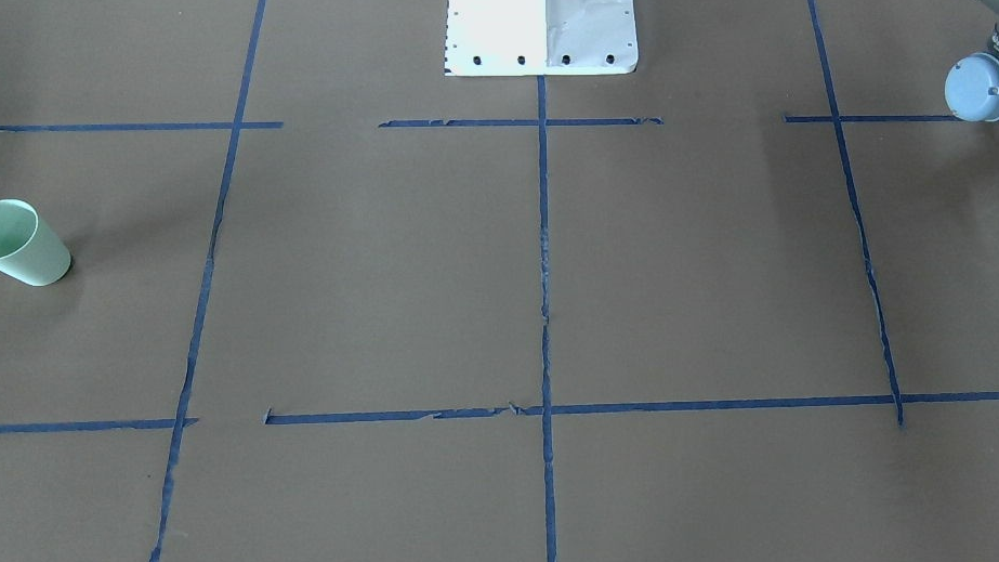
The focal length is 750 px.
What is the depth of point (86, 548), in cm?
75.4
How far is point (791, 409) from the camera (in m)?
0.847
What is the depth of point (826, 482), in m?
0.814
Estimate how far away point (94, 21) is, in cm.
102.5
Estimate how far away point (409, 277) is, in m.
0.890
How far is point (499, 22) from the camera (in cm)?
104.4
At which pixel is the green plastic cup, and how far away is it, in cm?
(10, 236), 84.8 cm
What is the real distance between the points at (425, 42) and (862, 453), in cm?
78.0
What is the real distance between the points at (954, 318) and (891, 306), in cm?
7.4
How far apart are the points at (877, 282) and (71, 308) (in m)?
0.945
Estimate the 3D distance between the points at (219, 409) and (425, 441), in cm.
22.9
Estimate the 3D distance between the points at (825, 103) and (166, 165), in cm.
86.6
